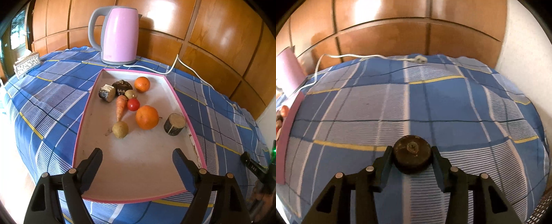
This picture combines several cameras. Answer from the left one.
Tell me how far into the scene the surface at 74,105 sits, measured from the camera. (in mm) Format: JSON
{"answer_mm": 199}
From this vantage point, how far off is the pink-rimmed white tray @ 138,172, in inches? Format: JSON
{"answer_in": 5.5}
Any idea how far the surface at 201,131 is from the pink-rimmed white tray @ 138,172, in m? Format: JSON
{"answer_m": 0.186}
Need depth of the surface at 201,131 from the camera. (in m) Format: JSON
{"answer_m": 0.225}
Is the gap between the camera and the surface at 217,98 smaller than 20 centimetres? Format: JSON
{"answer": false}
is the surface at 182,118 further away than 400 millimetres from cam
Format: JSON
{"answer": false}
